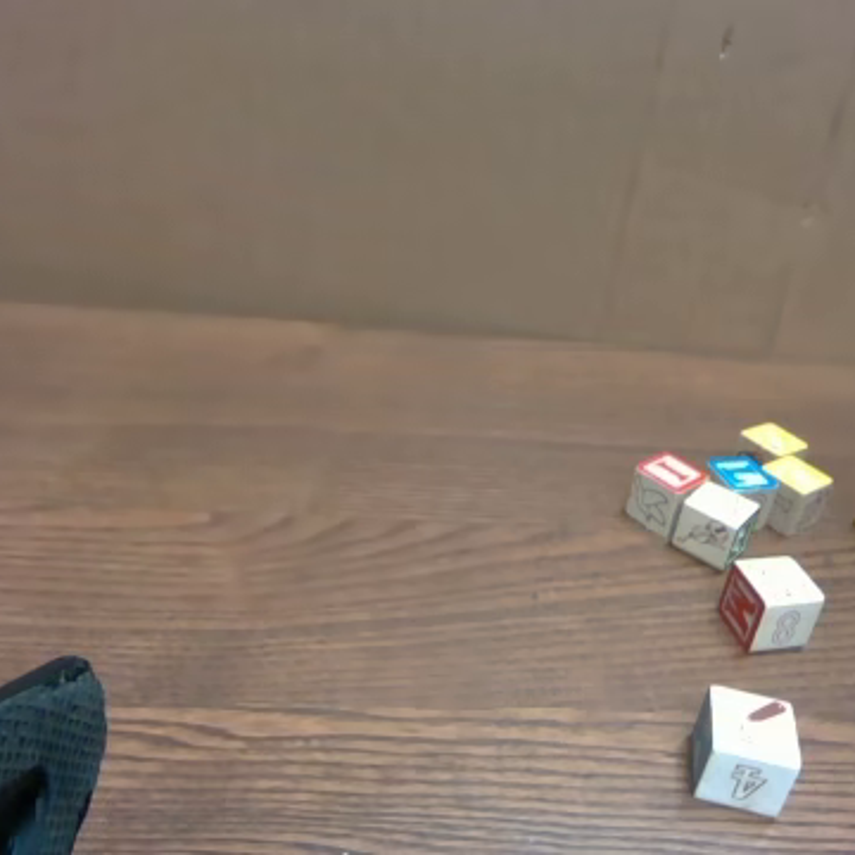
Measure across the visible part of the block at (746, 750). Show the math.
Physical span: about 3.9 cm
Edge pixels: (733, 805), (759, 697)
Apparent span = sqrt((759 - 733)^2 + (805 - 697)^2) = 111 px
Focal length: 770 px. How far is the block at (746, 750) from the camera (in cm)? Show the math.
Distance = focal length * physical span / apparent span = 770 * 3.9 / 111 = 27.1 cm
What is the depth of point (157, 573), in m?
0.343
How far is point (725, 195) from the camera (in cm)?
58.4
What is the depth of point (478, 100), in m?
0.540
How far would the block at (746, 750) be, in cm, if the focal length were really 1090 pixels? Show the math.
Distance = focal length * physical span / apparent span = 1090 * 3.9 / 111 = 38.3 cm
